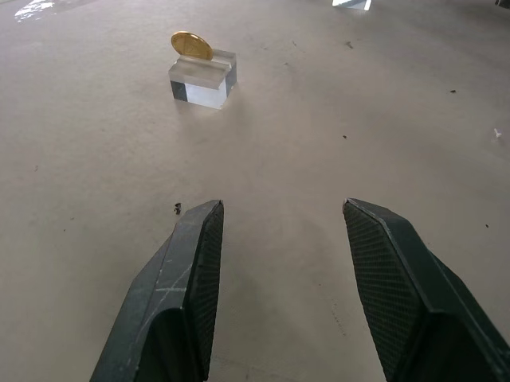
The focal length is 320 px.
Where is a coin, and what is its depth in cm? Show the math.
Location: (186, 43)
Edges: (171, 40), (212, 49)
Apparent size = √((212 - 171)² + (49 - 40)²) = 42 px
Actual size ≈ 2.1 cm
Distance = focal length × actual size / apparent size = 320 × 2.1 / 42 = 16.0 cm
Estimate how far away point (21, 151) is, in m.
0.154
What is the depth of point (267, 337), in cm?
10.7
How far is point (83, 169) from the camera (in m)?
0.149
